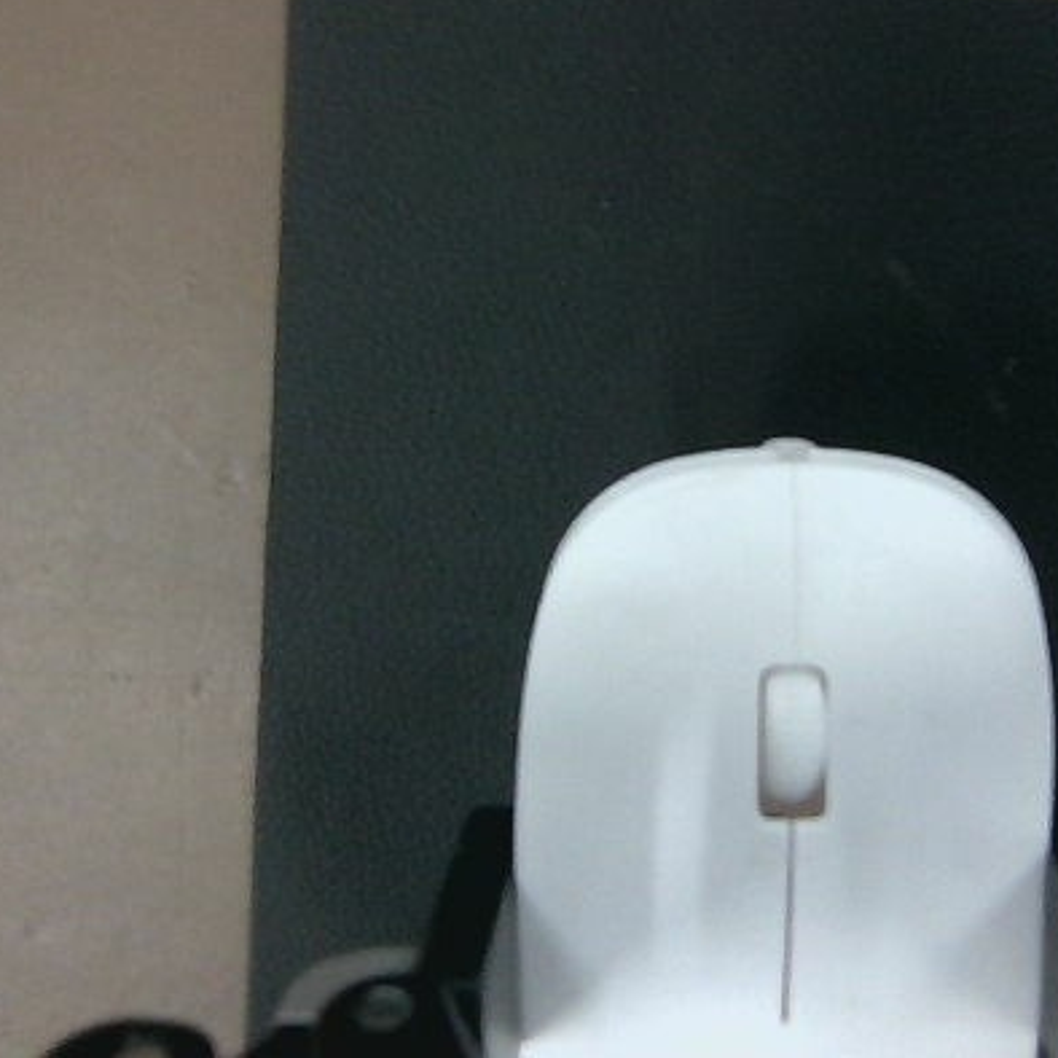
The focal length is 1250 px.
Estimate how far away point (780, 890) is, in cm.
13.3
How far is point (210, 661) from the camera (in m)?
0.182
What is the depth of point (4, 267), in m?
0.169
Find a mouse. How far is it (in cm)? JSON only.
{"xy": [785, 769], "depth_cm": 13.2}
